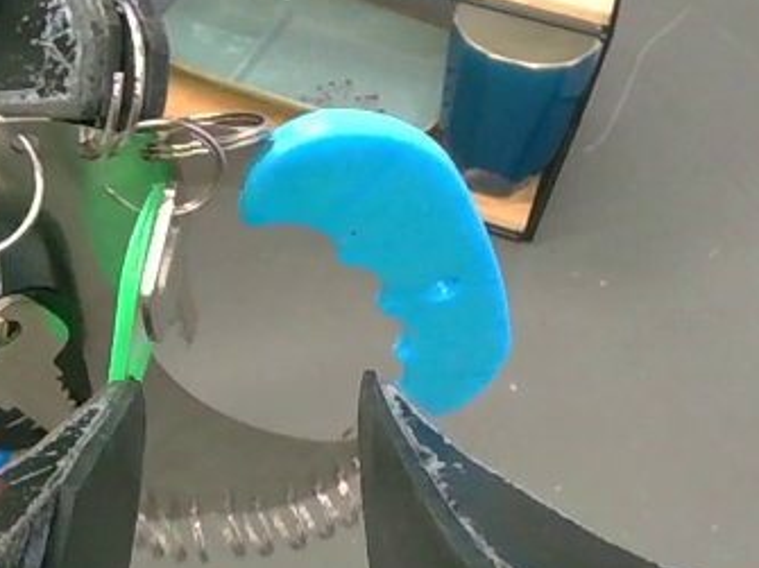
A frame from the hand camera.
<question>Where would you grab the blue cup at (517, 73), its left or right side, to pull it out toward the nearest side edge of the image?</question>
<answer>right</answer>
<question>Suppose the picture is rotated 270 degrees clockwise. Is the blue cup at (517, 73) then in the bottom or top half?</question>
<answer>top</answer>
